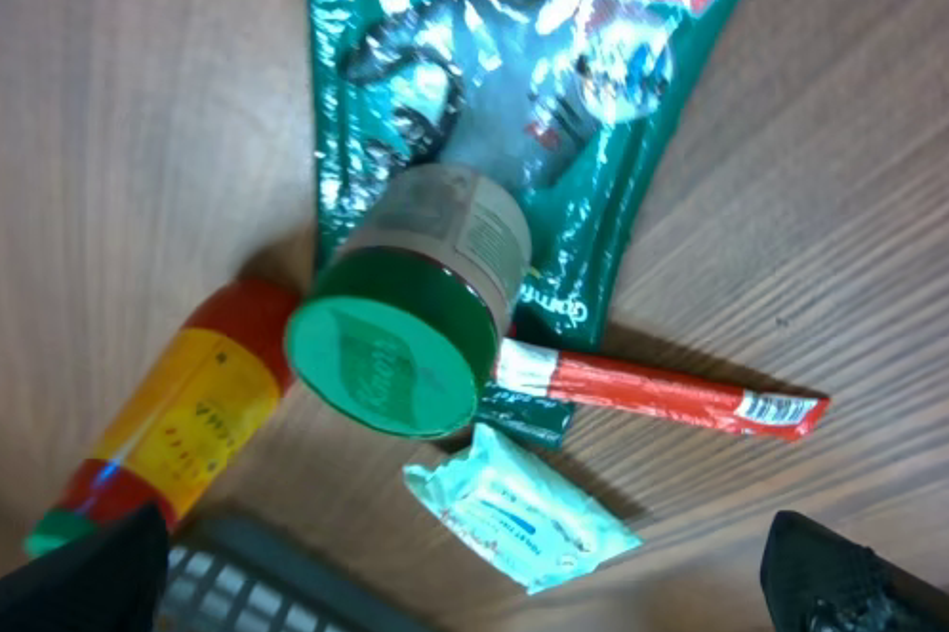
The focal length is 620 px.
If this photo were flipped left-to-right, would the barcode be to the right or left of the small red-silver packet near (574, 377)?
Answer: left
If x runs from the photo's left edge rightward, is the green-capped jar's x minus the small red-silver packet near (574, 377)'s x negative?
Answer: yes
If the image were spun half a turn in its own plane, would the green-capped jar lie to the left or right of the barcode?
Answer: right
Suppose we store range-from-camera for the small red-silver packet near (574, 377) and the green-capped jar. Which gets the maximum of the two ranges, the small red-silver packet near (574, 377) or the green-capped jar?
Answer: the small red-silver packet
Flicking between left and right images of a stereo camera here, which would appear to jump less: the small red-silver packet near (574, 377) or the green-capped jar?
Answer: the small red-silver packet
